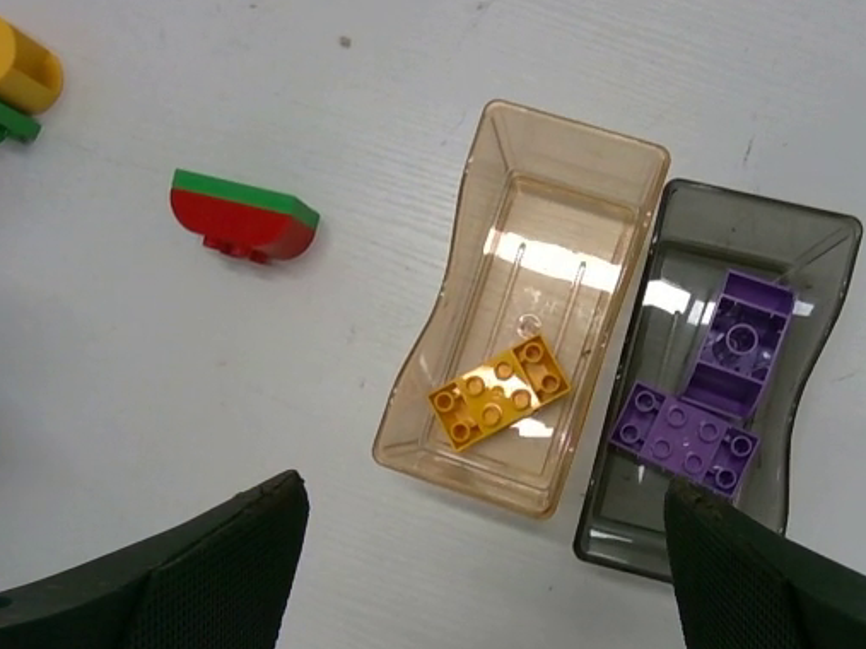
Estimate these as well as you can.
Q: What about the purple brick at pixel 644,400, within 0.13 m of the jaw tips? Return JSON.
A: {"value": false}
